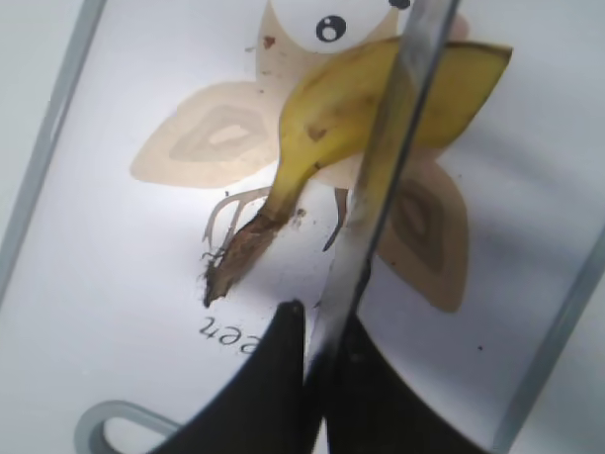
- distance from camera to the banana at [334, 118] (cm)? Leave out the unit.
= 15.7
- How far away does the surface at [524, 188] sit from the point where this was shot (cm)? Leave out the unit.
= 18.3
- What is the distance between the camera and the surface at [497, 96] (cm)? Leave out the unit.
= 17.7
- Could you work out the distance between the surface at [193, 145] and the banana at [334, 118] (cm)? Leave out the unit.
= 5.9
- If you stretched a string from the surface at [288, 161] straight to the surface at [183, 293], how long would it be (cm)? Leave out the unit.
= 7.1
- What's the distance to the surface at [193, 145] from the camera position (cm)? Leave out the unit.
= 18.5
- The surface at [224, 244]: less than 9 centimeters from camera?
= nope
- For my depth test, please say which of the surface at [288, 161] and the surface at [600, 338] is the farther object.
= surface at [600, 338]
